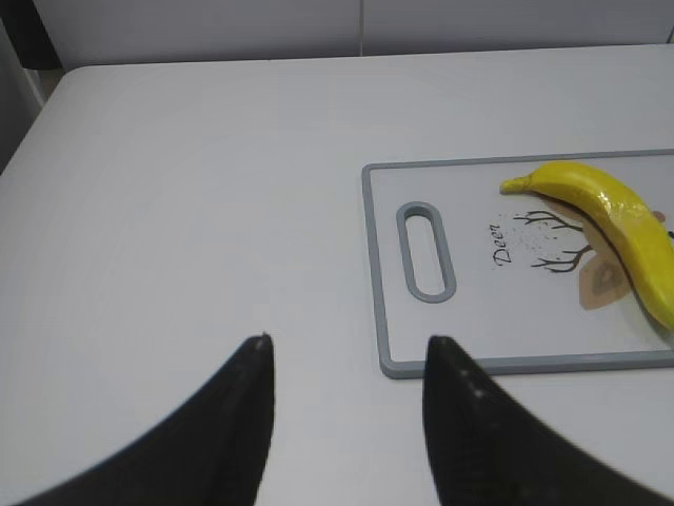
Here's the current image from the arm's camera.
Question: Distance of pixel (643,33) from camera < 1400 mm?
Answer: yes

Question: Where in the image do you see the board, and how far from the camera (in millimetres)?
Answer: (379,316), 403 mm

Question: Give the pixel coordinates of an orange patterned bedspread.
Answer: not in view

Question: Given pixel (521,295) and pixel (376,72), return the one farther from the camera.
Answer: pixel (376,72)

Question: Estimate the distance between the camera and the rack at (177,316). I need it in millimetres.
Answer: not in frame

